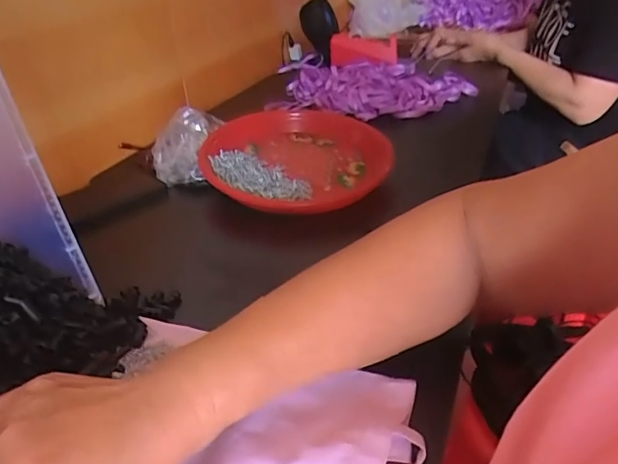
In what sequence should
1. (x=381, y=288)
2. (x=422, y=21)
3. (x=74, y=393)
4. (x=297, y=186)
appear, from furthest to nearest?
(x=422, y=21)
(x=297, y=186)
(x=381, y=288)
(x=74, y=393)

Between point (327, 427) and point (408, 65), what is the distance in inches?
37.55

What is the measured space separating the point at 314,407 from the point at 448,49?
1082 millimetres

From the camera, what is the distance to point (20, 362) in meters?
0.357

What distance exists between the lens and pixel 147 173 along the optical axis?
26.85 inches

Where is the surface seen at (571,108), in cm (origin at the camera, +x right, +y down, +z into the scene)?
(53.0, -24.9, 103.8)

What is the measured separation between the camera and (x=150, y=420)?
0.265 meters

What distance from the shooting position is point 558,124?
1.136 m

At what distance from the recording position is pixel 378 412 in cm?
33.2

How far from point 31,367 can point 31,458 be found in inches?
5.60

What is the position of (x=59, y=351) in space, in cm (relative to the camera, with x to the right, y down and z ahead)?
(-18.2, 8.7, 37.5)

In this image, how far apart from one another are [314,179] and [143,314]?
0.909 ft

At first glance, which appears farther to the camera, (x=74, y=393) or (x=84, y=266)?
(x=84, y=266)

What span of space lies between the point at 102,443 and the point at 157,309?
0.642 ft

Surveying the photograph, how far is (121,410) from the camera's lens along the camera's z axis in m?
0.267

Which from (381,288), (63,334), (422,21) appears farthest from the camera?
(422,21)

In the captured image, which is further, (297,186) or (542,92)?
(542,92)

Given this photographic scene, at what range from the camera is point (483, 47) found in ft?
3.831

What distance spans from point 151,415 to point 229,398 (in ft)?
0.136

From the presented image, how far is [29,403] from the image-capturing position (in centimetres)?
26.1

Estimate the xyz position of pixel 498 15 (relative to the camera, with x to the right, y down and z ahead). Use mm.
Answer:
(581, -662, 1576)

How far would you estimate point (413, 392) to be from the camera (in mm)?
349

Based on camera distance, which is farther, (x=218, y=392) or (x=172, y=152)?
(x=172, y=152)
